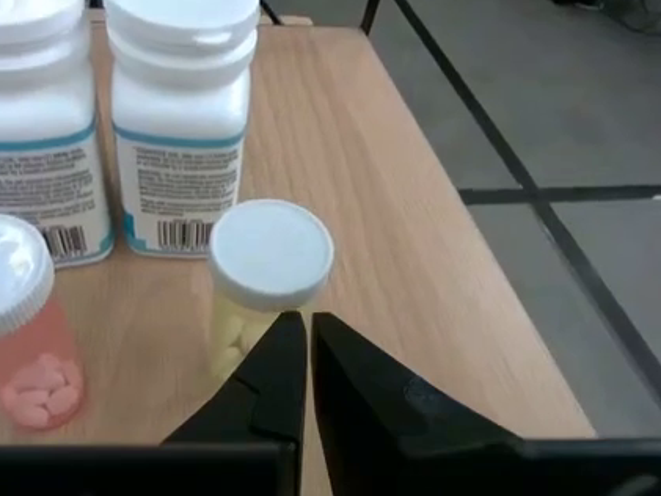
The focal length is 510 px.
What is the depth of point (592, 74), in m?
2.30
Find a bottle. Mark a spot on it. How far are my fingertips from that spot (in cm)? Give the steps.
Where the fingertips would meet: pixel (317, 339), depth ≈ 10.9 cm
Bottle: pixel (182, 18), depth ≈ 12.0 cm
Ahead = object depth - fingertip depth = 12.0 - 10.9 = 1.1 cm
Right of the fingertips ≈ -3.1 cm
Down from the fingertips ≈ -7.4 cm
Distance = √(ahead² + right² + down²) = √(1.1² + (-3.1)² + (-7.4)²) = 8.1 cm
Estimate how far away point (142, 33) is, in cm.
12.1
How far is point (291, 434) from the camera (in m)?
0.06
